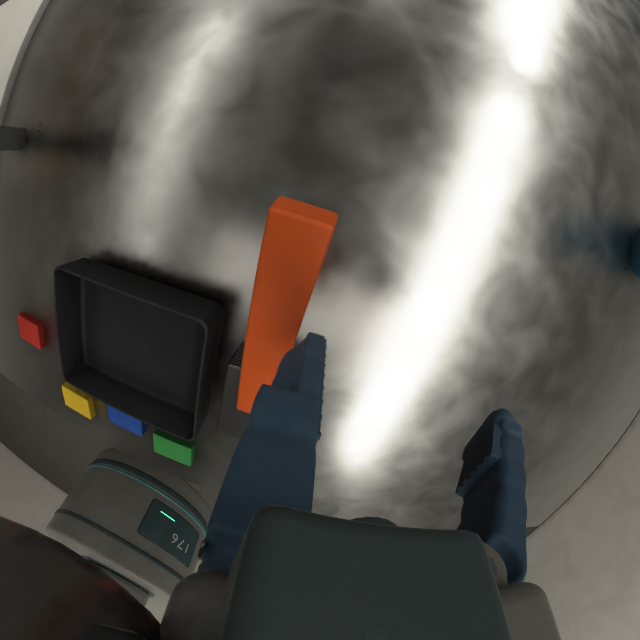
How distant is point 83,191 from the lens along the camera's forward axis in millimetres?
217

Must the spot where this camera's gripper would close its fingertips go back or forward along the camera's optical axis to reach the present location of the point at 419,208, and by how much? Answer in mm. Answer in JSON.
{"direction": "forward", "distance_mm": 70}

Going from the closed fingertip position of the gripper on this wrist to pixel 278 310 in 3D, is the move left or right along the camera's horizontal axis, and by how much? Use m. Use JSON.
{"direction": "left", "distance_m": 0.021}

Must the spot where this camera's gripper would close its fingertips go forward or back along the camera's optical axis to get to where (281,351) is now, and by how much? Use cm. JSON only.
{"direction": "forward", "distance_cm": 3.0}

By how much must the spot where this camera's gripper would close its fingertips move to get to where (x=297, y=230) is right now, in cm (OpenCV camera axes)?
(-0.9, -6.1, -2.4)

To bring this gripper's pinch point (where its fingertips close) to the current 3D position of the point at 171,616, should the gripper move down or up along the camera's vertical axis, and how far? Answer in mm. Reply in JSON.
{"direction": "down", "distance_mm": 20}

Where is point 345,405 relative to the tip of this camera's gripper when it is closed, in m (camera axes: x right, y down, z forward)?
(0.027, 0.063, 0.141)

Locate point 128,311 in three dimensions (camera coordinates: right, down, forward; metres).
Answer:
(-0.194, -0.009, 0.260)

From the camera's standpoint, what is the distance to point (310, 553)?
23mm

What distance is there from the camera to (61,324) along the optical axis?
231mm

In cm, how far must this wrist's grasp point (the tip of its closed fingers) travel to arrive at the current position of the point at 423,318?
14.1

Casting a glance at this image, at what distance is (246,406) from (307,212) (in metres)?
0.169

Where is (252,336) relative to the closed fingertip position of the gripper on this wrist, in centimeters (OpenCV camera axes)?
(-3.9, -1.3, 2.5)

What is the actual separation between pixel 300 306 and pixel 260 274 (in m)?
0.026

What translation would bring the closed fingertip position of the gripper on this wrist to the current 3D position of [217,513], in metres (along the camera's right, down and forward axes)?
(-0.019, 0.015, -0.102)

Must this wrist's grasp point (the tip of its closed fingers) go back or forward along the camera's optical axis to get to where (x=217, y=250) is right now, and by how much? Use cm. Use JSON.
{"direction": "forward", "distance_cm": 8.9}

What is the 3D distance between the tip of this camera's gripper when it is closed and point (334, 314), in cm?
11.0

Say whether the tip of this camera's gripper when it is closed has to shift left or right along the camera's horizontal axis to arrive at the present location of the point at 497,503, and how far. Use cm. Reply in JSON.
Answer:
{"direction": "right", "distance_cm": 6.0}

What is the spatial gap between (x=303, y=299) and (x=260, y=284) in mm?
23

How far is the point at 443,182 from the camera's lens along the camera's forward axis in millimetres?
209
